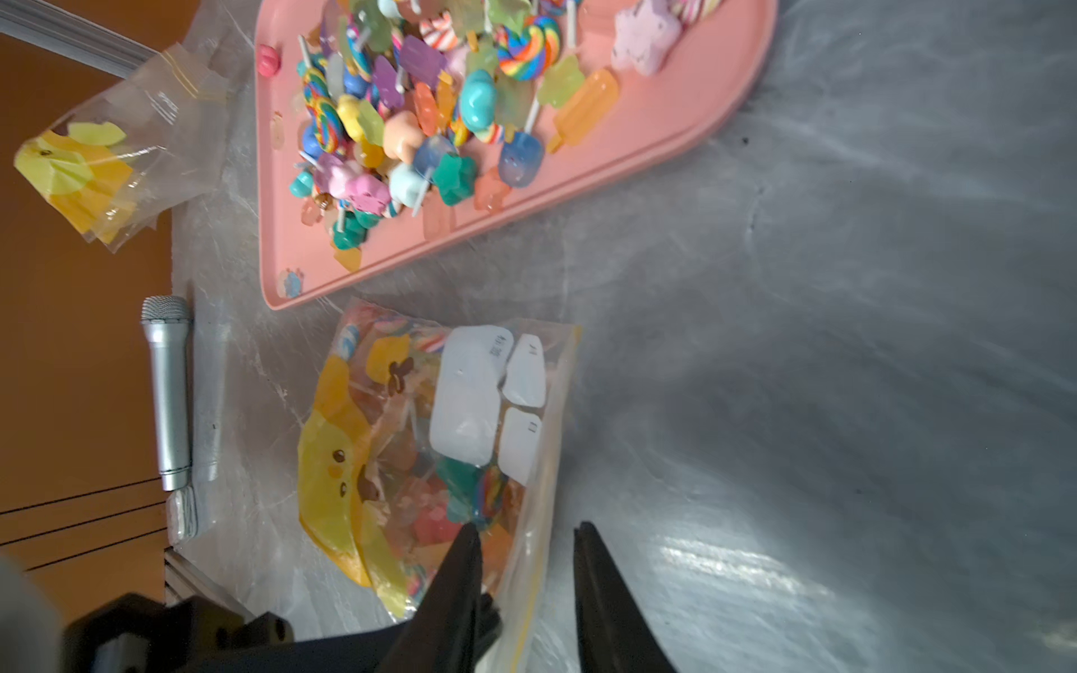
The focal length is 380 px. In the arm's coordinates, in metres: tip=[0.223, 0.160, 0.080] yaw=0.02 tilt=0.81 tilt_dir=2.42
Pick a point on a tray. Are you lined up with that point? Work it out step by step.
Tray: pixel (671, 108)
Spot straight below the gripper: (630, 476)
Gap right in the image ≈ 0.018 m
Gap up in the image ≈ 0.127 m
Image right, in the arm's axes = (cos(yaw), sin(yaw)) = (cos(0.02), sin(0.02)) = (1.000, 0.020)
Image up, in the arm's axes = (-sin(yaw), cos(yaw)) = (-0.020, 1.000)
Move = gap right × image right + gap up × image up = 0.018 × (1.000, 0.020) + 0.127 × (-0.020, 1.000) = (0.015, 0.127) m
New position = tip + move = (0.223, 0.160) + (0.015, 0.127) = (0.238, 0.287) m
Length of the move = √(0.015² + 0.127²) = 0.128 m
Lined up (within 0.02 m)? 0.128 ≥ 0.02, so no
